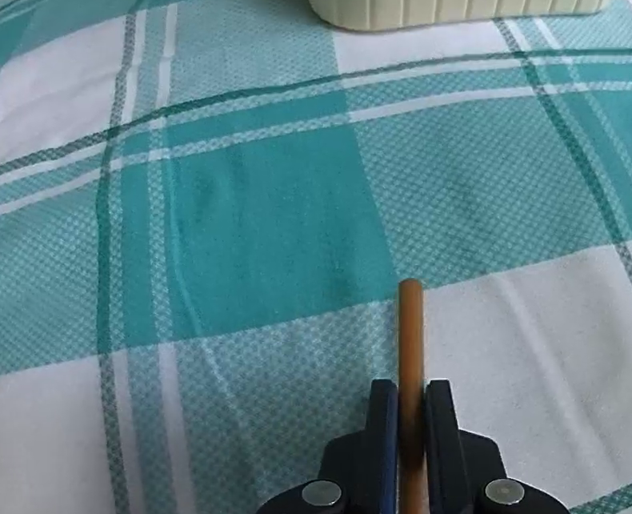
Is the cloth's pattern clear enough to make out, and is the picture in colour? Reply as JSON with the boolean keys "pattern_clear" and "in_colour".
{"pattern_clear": true, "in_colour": true}
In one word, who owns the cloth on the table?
Unknown
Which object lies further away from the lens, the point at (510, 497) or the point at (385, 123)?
Of the point at (510, 497) and the point at (385, 123), the more distant from the viewpoint is the point at (385, 123).
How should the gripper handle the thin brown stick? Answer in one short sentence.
Keep a steady, gentle grip on it so it doesn't slip or snap.
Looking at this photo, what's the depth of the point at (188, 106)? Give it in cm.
Along the camera's viewing axis, the point at (188, 106) is 18.9 cm out.
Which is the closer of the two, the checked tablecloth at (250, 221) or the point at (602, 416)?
Of the checked tablecloth at (250, 221) and the point at (602, 416), the lower depth value goes to the point at (602, 416).
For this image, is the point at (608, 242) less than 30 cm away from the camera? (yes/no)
yes
